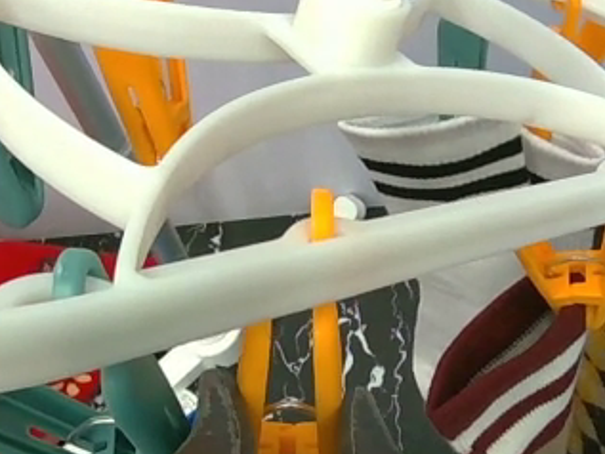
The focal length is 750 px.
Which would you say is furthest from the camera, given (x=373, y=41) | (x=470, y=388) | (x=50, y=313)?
(x=470, y=388)

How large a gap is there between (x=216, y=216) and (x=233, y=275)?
65.4cm

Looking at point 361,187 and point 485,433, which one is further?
point 361,187

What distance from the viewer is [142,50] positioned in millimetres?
168

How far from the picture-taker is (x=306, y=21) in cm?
17.2

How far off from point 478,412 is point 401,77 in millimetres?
118

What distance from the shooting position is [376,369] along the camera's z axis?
63.2 centimetres

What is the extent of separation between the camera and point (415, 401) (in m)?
0.607

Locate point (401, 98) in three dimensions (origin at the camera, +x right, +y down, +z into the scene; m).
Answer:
(0.021, -0.027, 0.161)

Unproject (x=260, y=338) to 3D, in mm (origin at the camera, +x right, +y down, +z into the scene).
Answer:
(-7, 20, 129)

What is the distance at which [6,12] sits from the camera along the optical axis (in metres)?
0.161

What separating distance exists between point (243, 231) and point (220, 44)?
58.6cm

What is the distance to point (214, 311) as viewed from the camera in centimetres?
11.0

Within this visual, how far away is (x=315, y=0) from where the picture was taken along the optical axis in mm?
169

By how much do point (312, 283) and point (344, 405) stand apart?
2.2 centimetres

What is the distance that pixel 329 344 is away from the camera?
0.415ft

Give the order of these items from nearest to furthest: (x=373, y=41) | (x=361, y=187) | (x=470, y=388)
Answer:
(x=373, y=41) < (x=470, y=388) < (x=361, y=187)

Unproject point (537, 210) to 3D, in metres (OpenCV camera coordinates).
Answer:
(0.044, -0.003, 0.141)

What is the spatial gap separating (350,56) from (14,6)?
7.1 centimetres

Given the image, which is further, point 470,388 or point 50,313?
point 470,388

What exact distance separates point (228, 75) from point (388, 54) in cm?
47.6

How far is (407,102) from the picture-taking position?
0.162 meters

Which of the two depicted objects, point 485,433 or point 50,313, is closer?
point 50,313
